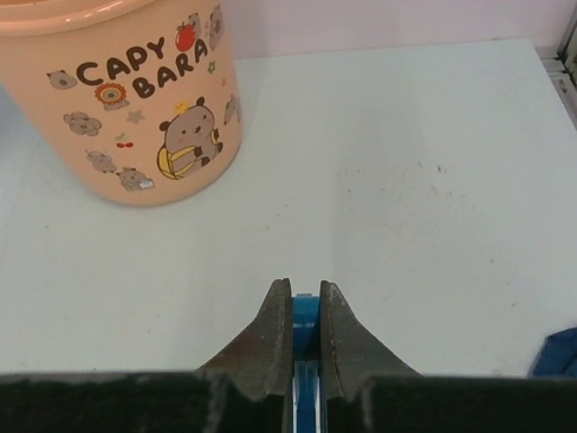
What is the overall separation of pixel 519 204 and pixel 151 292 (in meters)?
0.39

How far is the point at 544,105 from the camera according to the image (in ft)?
1.82

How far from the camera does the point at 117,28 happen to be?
34.7 centimetres

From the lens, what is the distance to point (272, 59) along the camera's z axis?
66.2 centimetres

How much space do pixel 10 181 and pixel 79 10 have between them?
12.90 inches

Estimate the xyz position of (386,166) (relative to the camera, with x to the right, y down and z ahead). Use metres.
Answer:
(0.111, -0.057, 0.523)

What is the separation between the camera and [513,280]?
0.42 metres

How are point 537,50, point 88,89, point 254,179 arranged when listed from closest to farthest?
point 88,89
point 254,179
point 537,50

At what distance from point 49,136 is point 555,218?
1.653 ft

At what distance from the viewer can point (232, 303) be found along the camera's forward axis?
440mm

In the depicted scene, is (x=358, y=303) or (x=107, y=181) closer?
(x=358, y=303)

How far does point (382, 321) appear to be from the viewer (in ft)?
1.35

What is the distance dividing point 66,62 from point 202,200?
20.3 cm

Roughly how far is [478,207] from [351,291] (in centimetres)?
16.6

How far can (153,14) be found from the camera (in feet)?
1.16

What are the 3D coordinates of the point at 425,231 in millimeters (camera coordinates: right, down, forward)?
(139, 15, 465)

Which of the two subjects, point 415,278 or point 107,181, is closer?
point 415,278

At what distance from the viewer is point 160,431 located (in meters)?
0.03

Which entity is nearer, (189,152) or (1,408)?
(1,408)

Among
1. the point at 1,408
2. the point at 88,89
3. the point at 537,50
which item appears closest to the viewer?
the point at 1,408

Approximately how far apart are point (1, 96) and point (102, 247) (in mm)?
344

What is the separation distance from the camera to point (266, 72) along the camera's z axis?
645mm

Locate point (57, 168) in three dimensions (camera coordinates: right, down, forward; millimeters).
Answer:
(-281, -58, 578)
